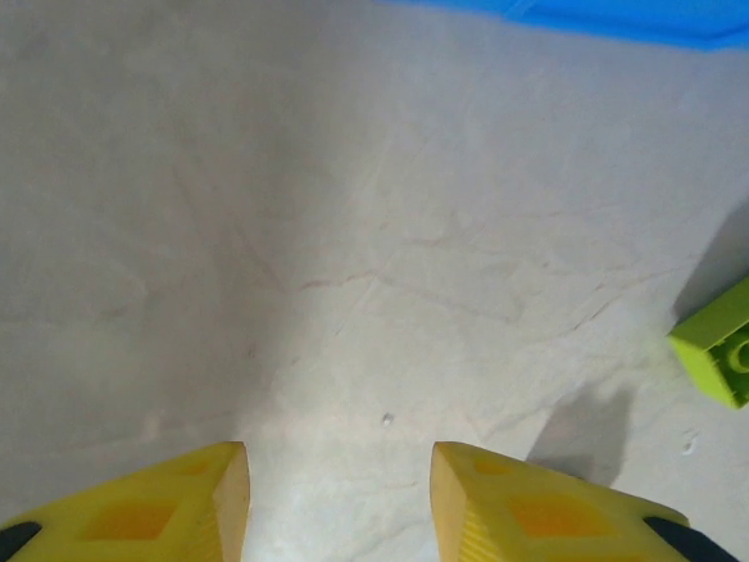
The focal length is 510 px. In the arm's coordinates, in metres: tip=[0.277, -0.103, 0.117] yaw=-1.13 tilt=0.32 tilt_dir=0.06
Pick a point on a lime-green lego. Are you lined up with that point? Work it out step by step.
Lime-green lego: pixel (711, 341)
Where the gripper would land: (304, 330)
Gap right in the image ≈ 0.150 m
Gap up in the image ≈ -0.004 m
Image right, in the arm's axes = (cos(yaw), sin(yaw)) = (cos(-1.13), sin(-1.13)) = (0.427, -0.904)
Image up, in the arm's axes = (-sin(yaw), cos(yaw)) = (0.904, 0.427)
Move = gap right × image right + gap up × image up = 0.150 × (0.427, -0.904) + (-0.004) × (0.904, 0.427) = (0.060, -0.137) m
New position = tip + move = (0.277, -0.103) + (0.060, -0.137) = (0.337, -0.240) m
Length of the move = √(0.060² + (-0.137)²) = 0.150 m
Lined up (within 0.02 m)? 0.150 ≥ 0.02, so no
